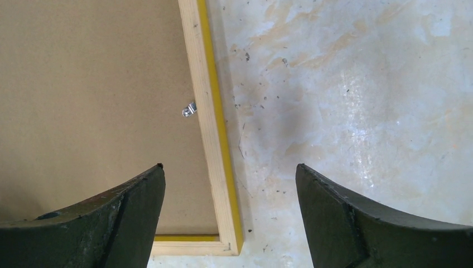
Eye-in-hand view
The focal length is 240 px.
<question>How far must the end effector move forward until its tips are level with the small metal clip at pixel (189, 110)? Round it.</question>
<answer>7 cm</answer>
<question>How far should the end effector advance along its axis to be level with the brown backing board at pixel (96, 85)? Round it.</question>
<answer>10 cm</answer>
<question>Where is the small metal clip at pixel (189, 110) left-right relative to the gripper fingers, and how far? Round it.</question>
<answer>left 4 cm</answer>
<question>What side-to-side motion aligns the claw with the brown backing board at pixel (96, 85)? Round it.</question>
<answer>left 13 cm</answer>
